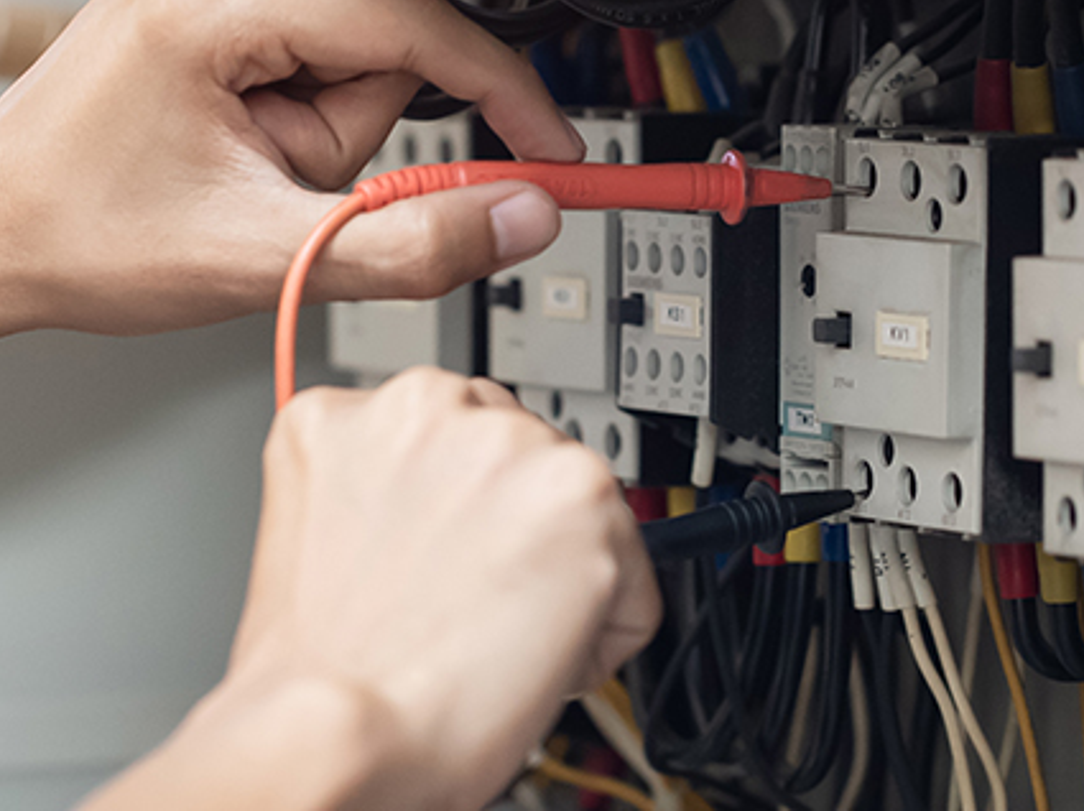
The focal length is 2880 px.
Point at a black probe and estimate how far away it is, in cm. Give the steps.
Pixel: (740, 524)
Endpoints: (646, 544), (858, 496)
Size in pixels = sqrt((858 - 646)**2 + (544 - 496)**2) = 217 px
Physical size ~ 6.6 cm
Distance from the camera = focal length * physical size / size in pixels = 2880 * 6.6 / 217 = 87.6 cm
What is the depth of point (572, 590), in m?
0.677
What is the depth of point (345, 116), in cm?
83.8
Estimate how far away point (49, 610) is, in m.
1.181
